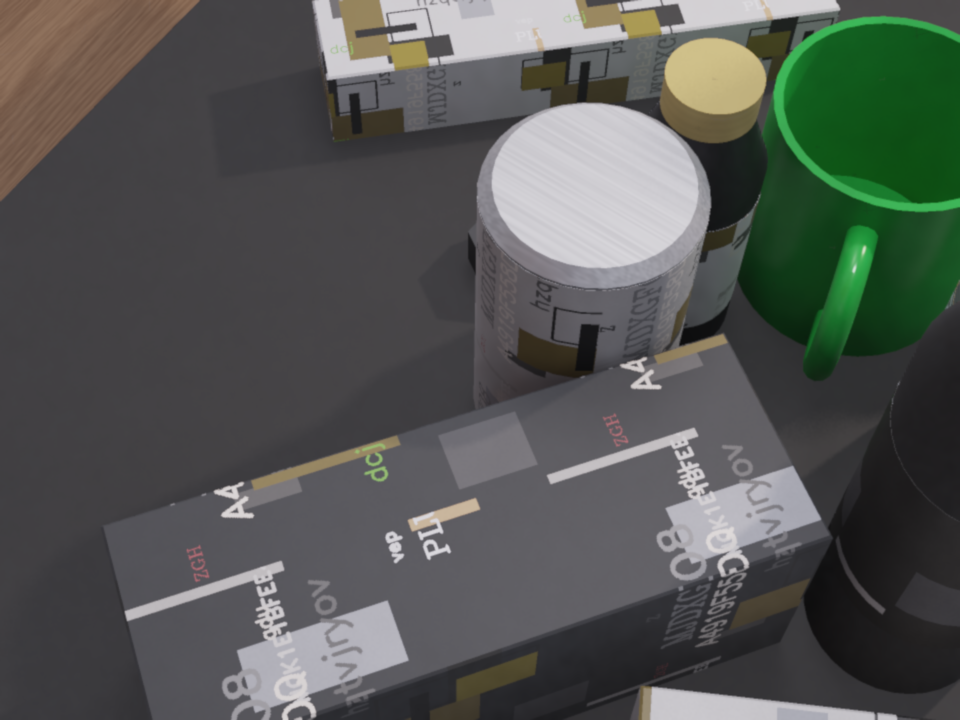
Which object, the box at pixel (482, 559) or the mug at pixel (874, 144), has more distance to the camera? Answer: mug
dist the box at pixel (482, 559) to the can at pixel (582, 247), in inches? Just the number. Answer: 3.5
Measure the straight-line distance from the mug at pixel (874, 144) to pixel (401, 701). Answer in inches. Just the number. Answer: 11.3
